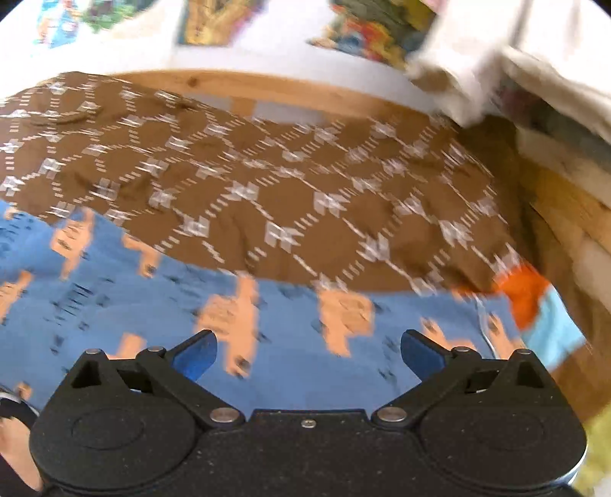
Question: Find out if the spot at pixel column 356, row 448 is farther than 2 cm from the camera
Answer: yes

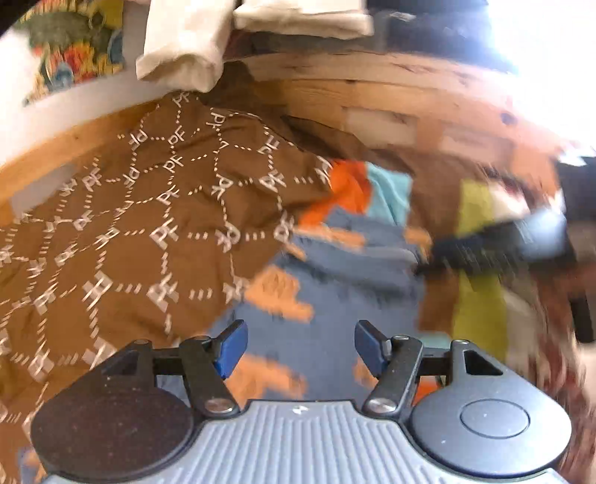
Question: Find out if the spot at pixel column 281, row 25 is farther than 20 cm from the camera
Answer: yes

